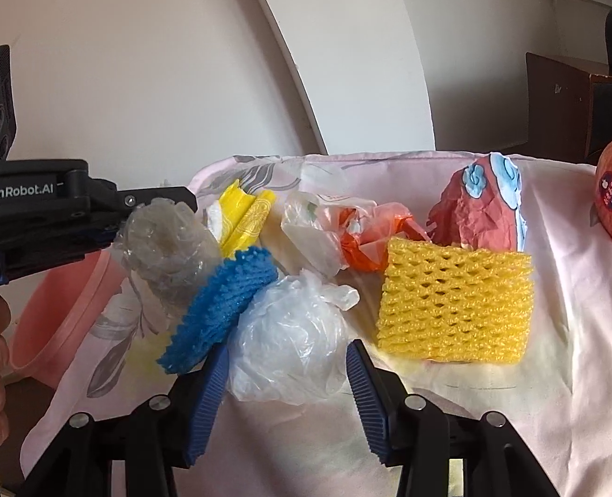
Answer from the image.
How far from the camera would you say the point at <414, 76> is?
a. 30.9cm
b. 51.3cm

b

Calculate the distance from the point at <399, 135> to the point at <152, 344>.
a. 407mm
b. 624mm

b

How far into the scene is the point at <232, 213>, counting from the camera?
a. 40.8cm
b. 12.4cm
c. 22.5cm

c

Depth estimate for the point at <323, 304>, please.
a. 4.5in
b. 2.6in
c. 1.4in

a

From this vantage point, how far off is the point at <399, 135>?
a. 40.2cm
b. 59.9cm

b

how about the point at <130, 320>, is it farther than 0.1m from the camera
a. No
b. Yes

b

